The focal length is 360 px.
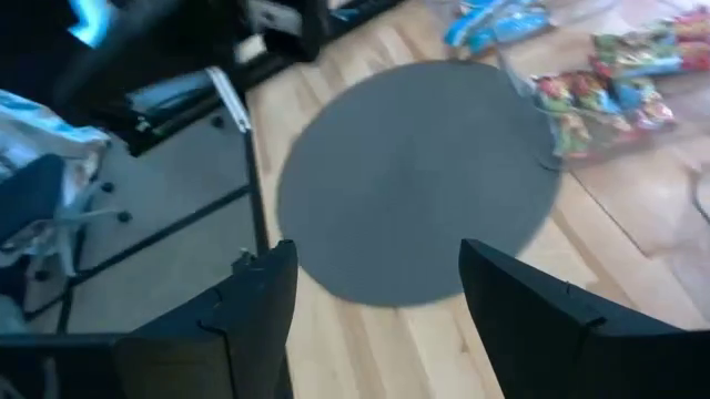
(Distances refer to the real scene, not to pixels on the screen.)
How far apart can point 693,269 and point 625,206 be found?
0.073 m

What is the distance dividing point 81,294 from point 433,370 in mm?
2288

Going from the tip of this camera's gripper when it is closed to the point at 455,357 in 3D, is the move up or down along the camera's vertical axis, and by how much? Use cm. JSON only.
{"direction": "down", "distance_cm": 13.0}

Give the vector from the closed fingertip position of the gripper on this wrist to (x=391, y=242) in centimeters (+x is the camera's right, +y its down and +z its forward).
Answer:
(3.2, 3.1, 31.2)

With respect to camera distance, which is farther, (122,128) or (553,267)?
(122,128)

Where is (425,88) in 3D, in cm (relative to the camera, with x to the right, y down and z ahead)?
(10.3, -16.2, 52.6)

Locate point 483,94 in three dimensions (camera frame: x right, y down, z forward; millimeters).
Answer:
(171, -139, 479)

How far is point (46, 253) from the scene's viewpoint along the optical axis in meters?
2.141

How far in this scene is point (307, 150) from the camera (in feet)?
1.829

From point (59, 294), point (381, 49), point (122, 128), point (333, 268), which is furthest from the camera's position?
point (59, 294)

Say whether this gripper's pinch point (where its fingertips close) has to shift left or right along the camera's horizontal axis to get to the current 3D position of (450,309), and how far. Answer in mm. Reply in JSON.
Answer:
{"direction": "right", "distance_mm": 85}

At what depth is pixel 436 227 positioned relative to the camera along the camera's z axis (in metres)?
0.409

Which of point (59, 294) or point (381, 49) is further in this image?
point (59, 294)

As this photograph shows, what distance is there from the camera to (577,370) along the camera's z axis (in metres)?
0.061

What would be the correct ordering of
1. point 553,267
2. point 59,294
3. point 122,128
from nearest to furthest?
point 553,267, point 122,128, point 59,294

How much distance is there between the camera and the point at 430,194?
43.3 cm

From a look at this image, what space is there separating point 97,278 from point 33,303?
19.55 inches

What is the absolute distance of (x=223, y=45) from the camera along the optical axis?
178 mm

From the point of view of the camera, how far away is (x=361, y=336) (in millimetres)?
381

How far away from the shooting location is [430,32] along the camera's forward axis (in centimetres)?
58.8

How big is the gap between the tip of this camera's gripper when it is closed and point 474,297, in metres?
0.026

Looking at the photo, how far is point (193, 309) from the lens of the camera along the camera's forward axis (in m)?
0.065

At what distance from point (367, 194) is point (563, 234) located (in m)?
0.224

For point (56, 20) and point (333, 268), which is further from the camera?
point (333, 268)

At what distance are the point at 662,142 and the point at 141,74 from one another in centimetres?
45.2

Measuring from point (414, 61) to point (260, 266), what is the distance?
0.548 metres

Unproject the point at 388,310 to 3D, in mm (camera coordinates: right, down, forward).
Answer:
(36, 119, 384)
